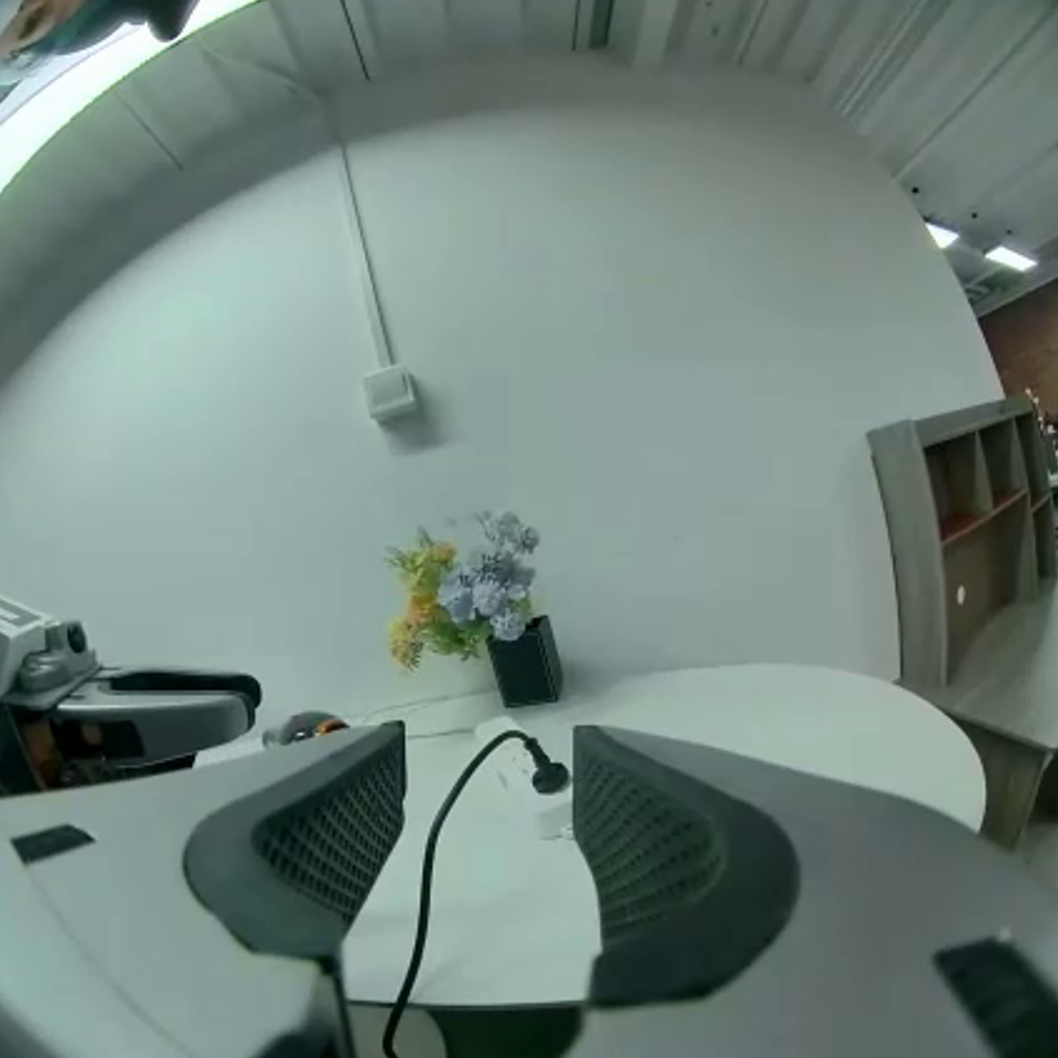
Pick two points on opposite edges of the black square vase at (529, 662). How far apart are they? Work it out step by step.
Actual span ~ 10.7 cm
Endpoints: (493, 672), (559, 655)
Apparent span = sqrt((559 - 493)**2 + (672 - 655)**2) = 68 px
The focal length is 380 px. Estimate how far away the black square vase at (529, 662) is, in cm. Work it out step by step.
Depth = focal length * actual span / apparent span = 380 * 10.7 / 68 = 59.8 cm
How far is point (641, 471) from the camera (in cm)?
68.9
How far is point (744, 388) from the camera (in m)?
0.68
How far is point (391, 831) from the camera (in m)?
0.09
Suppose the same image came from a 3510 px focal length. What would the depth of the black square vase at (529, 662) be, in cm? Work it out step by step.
Depth = focal length * actual span / apparent span = 3510 * 10.7 / 68 = 552.3 cm
